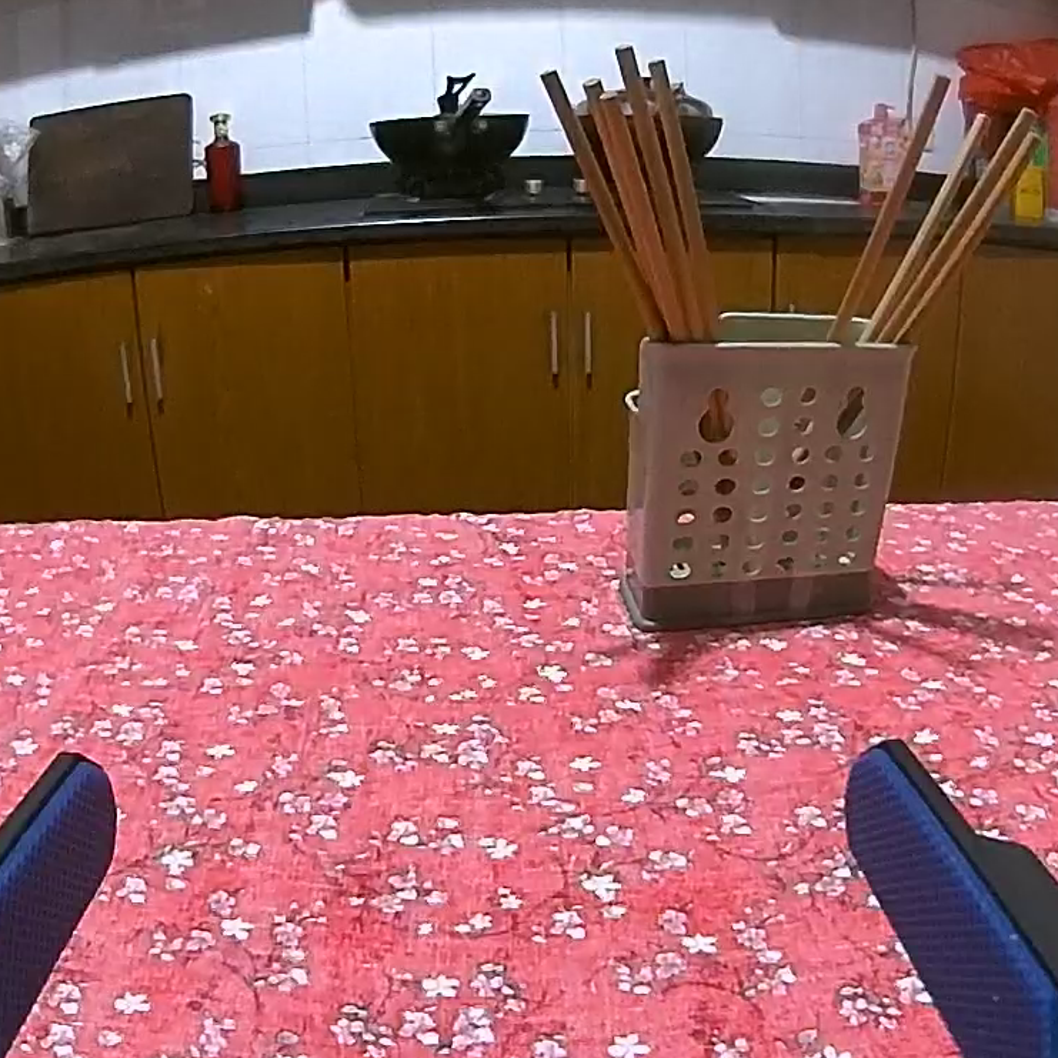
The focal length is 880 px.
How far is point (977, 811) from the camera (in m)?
0.283
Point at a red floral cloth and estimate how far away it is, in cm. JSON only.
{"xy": [480, 1027], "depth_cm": 21.8}
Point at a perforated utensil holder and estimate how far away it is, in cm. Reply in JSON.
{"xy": [757, 434], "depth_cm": 39.0}
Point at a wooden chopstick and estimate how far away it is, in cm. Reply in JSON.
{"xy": [924, 242], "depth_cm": 36.3}
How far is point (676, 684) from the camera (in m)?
0.383
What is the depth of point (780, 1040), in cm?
20.5
